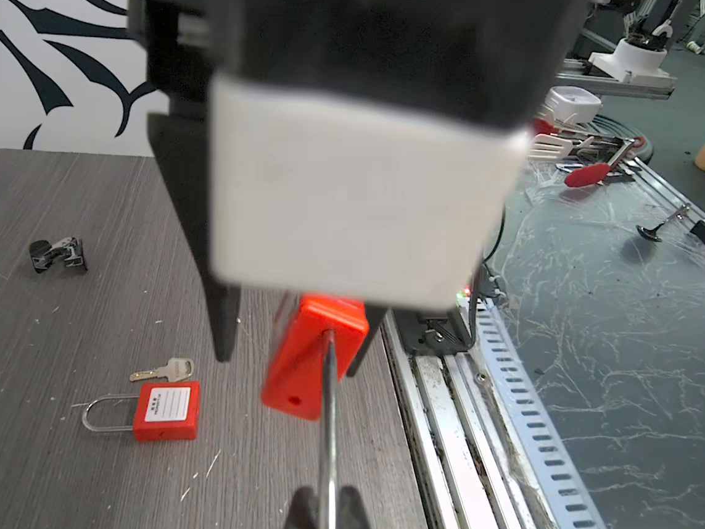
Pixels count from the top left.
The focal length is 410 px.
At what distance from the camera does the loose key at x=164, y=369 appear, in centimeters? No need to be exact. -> Estimated at 35 centimeters.
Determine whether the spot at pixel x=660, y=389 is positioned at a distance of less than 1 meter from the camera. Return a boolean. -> True
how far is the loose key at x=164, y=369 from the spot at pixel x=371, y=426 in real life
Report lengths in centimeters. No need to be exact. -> The distance is about 19 centimeters.
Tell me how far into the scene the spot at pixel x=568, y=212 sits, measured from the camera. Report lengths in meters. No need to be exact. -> It's 0.65 meters away.
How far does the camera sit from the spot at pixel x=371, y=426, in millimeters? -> Close to 354 millimeters.
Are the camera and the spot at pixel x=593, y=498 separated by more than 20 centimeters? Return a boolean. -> True
